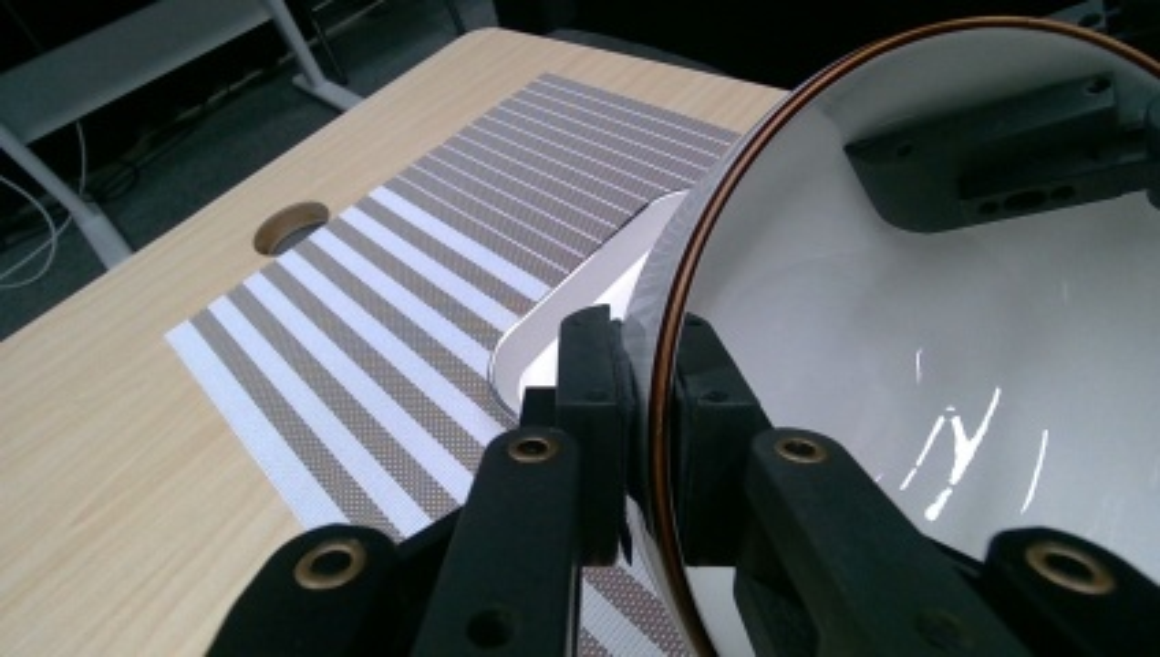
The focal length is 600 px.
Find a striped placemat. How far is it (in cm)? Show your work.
Pixel: (335, 354)
Edges: (256, 459), (724, 131)
Span in the image = √((724 − 256)² + (459 − 131)²) = 571 px
True span ≈ 30.0 cm
Distance from the camera = focal length × true span / span in the image = 600 × 30.0 / 571 = 31.5 cm
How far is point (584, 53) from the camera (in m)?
0.442
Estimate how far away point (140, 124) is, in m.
1.812
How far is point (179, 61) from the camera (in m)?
1.590
